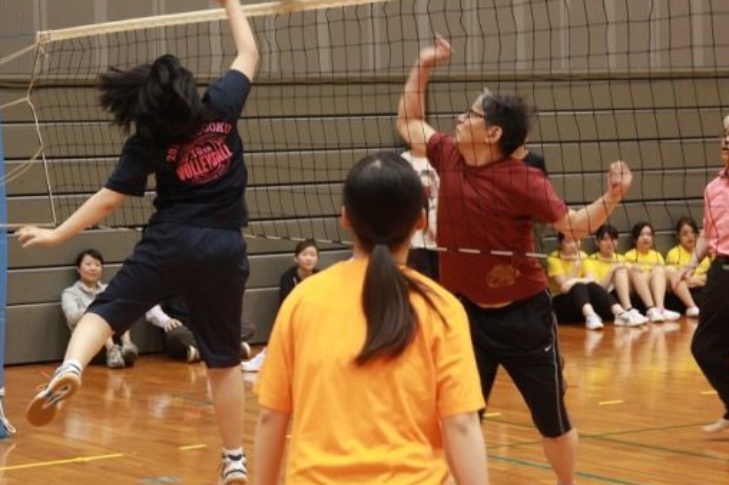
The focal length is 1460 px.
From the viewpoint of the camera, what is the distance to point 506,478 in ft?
21.9

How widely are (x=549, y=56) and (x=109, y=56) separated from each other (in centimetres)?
445

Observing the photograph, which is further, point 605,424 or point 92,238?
point 92,238

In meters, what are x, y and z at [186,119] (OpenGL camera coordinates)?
(-0.63, 0.44, -5.14)

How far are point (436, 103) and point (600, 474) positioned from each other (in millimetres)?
6926

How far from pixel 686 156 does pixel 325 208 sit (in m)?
4.22

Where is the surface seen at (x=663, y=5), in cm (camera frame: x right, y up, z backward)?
(304, 241, -1483)

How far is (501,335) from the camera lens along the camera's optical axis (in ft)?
17.7

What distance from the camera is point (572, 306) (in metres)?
13.7

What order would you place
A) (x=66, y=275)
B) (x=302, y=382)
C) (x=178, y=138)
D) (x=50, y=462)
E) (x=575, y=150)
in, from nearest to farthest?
(x=302, y=382), (x=178, y=138), (x=50, y=462), (x=66, y=275), (x=575, y=150)

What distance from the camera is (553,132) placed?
14.1m

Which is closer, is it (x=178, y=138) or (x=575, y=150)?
(x=178, y=138)

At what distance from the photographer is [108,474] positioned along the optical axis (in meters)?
6.91

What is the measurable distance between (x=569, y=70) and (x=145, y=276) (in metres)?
9.48

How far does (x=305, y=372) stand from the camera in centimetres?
283

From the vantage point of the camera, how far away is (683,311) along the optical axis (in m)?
14.4

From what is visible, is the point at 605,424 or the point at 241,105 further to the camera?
the point at 605,424

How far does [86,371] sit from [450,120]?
409 centimetres

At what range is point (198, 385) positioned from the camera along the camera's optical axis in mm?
10196

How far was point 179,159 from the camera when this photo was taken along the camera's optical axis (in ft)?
17.2

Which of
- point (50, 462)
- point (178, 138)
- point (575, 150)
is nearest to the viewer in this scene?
point (178, 138)

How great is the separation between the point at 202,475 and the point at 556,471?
75.4 inches

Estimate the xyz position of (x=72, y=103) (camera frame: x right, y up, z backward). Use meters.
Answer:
(-2.41, 1.15, -11.95)
